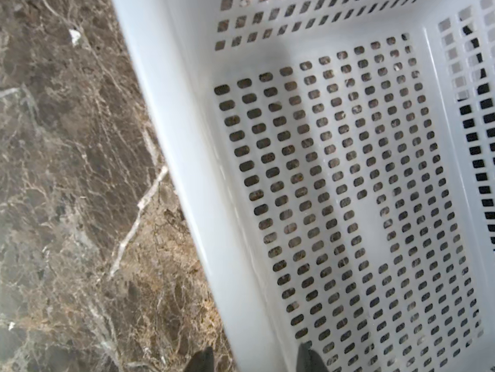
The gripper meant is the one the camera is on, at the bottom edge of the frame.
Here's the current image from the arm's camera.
whats the distance gripper tips -> the white basket at column 199, row 196
Use cm. No need to be exact. Write numbers in words.
five centimetres
